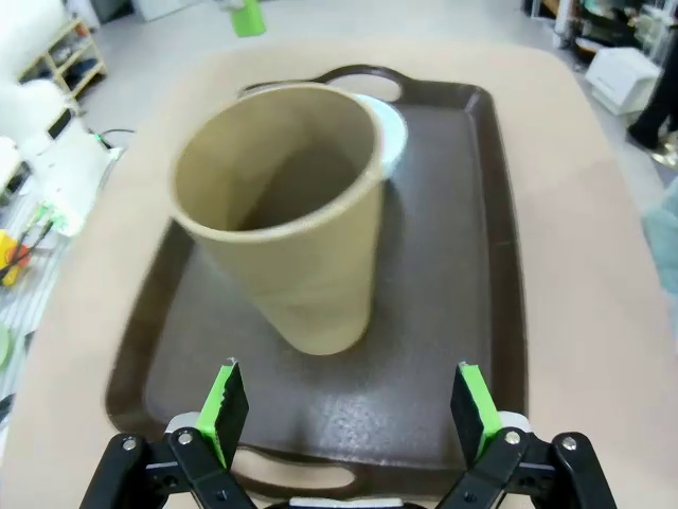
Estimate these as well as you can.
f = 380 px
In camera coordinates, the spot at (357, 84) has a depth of 42 centimeters.
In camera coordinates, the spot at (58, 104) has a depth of 42 centimeters.
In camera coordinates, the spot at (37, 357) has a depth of 28 centimeters.
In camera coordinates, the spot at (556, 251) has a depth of 28 centimeters.
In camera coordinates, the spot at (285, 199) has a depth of 21 centimeters.
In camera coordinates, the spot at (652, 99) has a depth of 135 centimeters.
